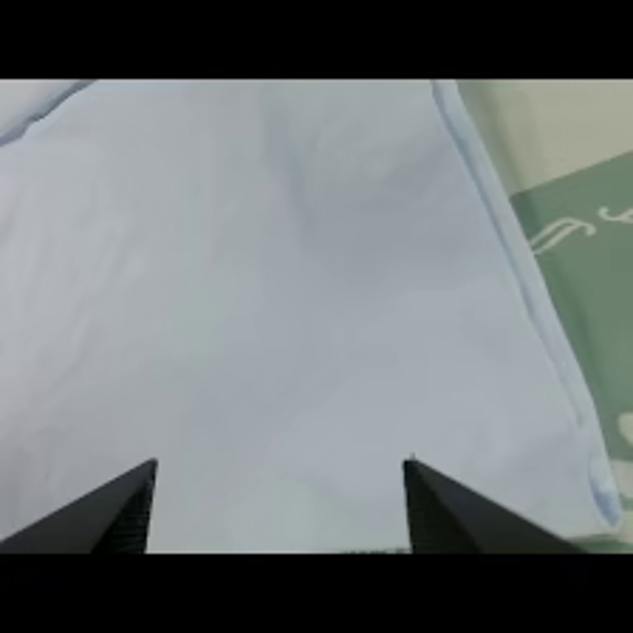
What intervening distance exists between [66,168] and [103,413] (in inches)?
5.94

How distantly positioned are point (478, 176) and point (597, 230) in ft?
0.160

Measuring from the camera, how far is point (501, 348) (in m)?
0.260

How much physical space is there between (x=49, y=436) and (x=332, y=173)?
0.265 metres

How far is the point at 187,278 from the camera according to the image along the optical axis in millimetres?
351

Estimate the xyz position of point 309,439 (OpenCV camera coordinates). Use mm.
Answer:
(17, 43, 321)

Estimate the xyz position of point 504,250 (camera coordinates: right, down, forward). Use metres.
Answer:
(0.090, -0.040, 0.254)

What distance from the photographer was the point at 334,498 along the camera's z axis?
318mm

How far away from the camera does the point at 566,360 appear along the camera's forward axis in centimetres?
24.7

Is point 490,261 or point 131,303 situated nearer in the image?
point 490,261

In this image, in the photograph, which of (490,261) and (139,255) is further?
(139,255)

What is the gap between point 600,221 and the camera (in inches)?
9.15

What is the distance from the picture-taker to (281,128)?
0.302 meters

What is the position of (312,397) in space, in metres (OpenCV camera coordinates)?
(0.018, 0.022, 0.317)

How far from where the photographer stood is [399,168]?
0.896 ft

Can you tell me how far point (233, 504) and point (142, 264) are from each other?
0.144 meters

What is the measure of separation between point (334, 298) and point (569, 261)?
10.2 cm

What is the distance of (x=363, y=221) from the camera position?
28.7 cm

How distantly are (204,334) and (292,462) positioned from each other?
0.083 metres

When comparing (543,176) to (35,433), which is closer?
(543,176)

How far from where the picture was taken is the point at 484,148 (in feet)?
0.828
